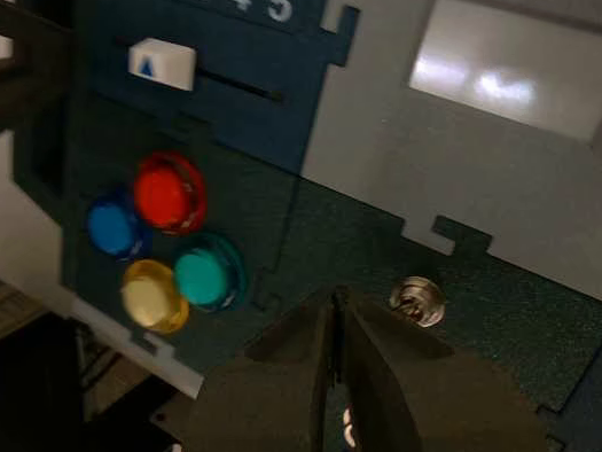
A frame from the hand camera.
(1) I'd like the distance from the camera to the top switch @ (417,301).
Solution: approx. 15.4 centimetres
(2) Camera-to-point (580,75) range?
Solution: approx. 12.1 centimetres
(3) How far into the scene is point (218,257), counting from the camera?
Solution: approx. 18.5 centimetres
